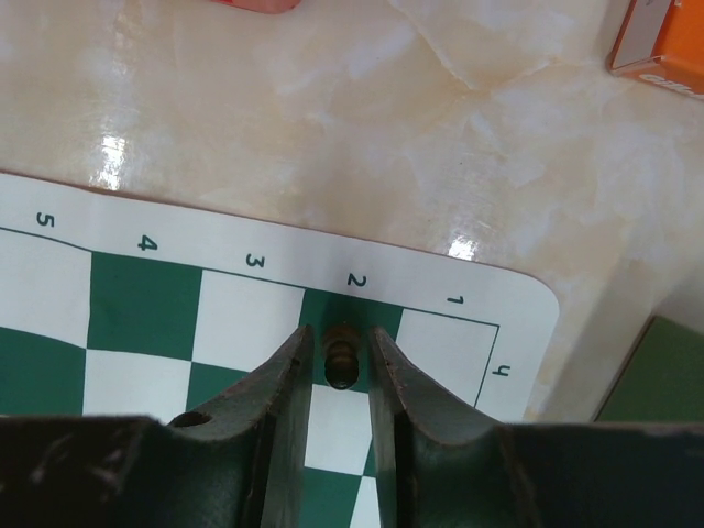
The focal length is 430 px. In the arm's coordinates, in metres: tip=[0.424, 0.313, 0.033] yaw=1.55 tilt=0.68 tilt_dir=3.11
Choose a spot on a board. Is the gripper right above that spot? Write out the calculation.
Board: pixel (140, 305)
Spot straight below the gripper: (340, 317)
Error right in the image ≈ -0.073 m
Error up in the image ≈ 0.003 m
Image right, in the arm's axes = (cos(yaw), sin(yaw)) = (cos(1.55), sin(1.55)) = (0.021, 1.000)
Image up, in the arm's axes = (-sin(yaw), cos(yaw)) = (-1.000, 0.021)
Move = error right * image right + error up * image up = -0.073 * (0.021, 1.000) + 0.003 * (-1.000, 0.021) = (-0.005, -0.073) m
Target = tip + move = (0.424, 0.313) + (-0.005, -0.073) = (0.419, 0.240) m
Distance to move = sqrt((-0.005)^2 + (-0.073)^2) = 0.073 m
Lined up (within 0.02 m)? 0.073 >= 0.02, so no
